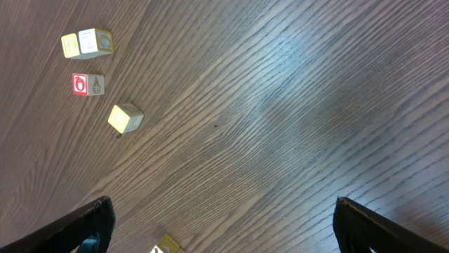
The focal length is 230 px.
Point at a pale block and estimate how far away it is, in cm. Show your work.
Location: (95, 38)
Endpoints: (80, 44), (111, 39)
Span in the image = √((111 − 80)² + (44 − 39)²) = 31 px
Physical span ≈ 4.1 cm
Distance = focal length × physical span / span in the image = 230 × 4.1 / 31 = 30.4 cm
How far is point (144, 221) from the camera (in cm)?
37.1
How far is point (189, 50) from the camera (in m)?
0.291
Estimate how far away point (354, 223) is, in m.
0.080
